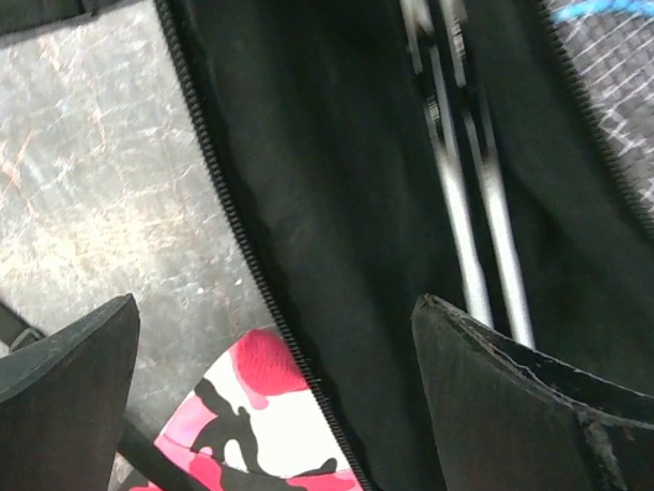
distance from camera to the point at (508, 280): 12.8 in
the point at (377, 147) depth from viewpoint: 11.8 in
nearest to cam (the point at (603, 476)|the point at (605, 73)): the point at (603, 476)
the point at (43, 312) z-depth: 12.4 in
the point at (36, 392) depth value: 3.2 in
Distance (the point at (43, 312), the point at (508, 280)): 11.1 in
